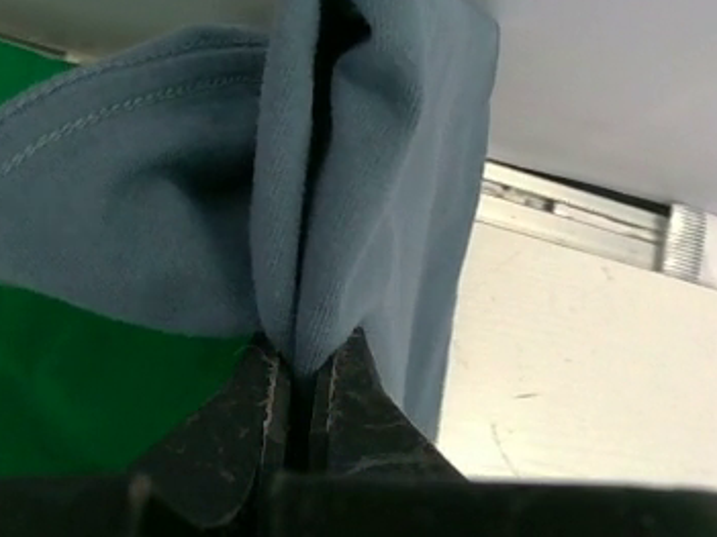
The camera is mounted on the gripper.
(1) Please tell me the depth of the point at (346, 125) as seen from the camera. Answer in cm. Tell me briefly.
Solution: The point at (346, 125) has a depth from the camera of 12.8 centimeters.
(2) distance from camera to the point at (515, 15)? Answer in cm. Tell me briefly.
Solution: In camera coordinates, the point at (515, 15) has a depth of 30.5 centimeters.
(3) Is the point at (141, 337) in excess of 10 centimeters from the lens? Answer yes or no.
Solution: Yes
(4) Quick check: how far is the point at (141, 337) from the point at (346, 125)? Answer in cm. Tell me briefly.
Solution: The point at (141, 337) and the point at (346, 125) are 21.5 centimeters apart.
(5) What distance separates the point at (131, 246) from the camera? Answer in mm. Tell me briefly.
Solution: The range from the camera to the point at (131, 246) is 153 millimeters.
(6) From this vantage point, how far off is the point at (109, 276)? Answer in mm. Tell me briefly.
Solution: The point at (109, 276) is at a depth of 154 millimeters.
